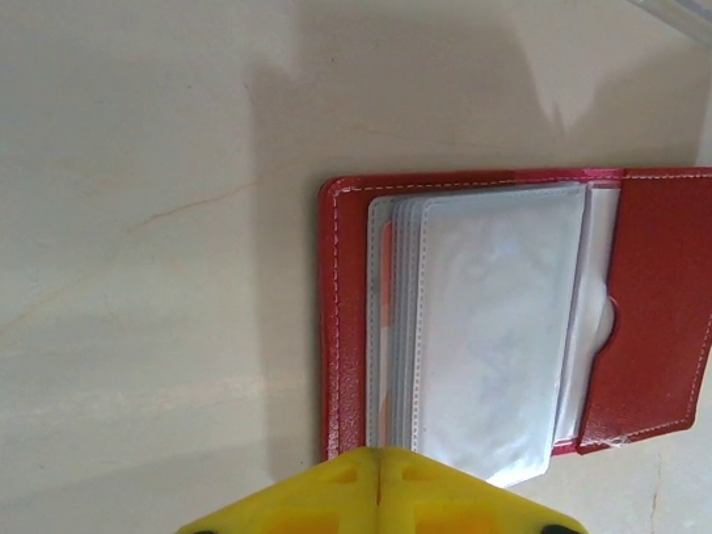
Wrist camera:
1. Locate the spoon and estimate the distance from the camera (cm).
I don't see any spoon in this image.
